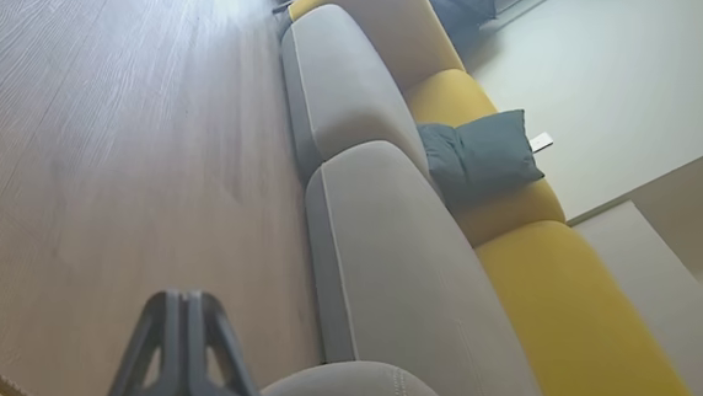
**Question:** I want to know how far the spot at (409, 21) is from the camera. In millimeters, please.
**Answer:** 3051 mm

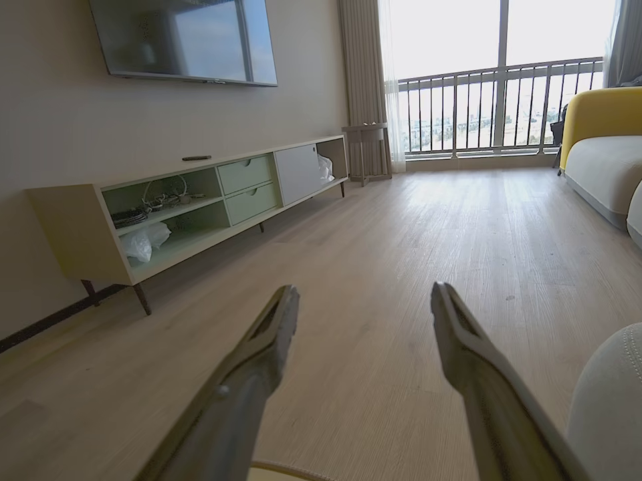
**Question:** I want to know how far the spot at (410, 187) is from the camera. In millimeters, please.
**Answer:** 2849 mm

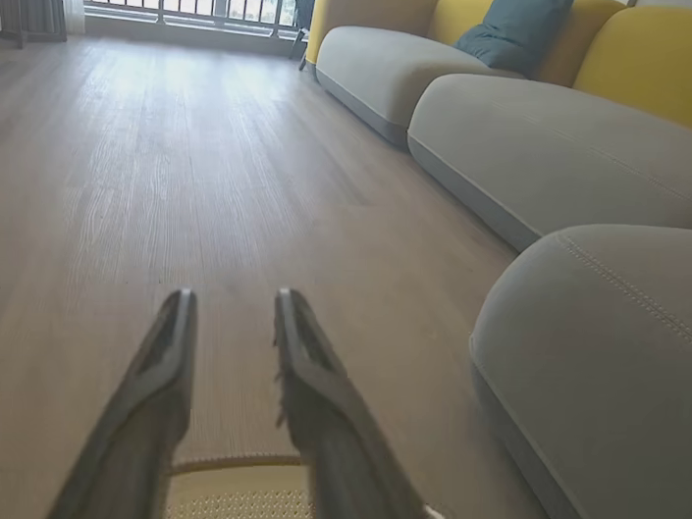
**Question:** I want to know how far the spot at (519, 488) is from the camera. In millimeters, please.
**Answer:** 747 mm

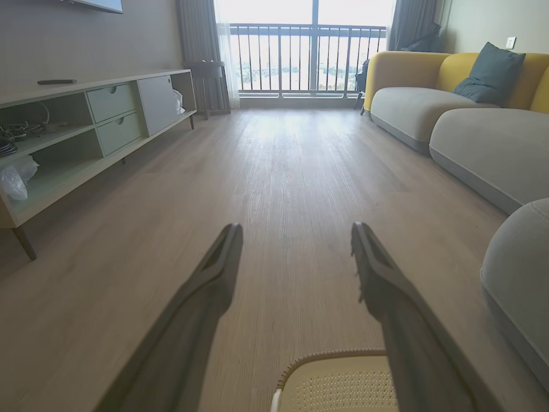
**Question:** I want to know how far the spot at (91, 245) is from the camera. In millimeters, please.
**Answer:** 1081 mm

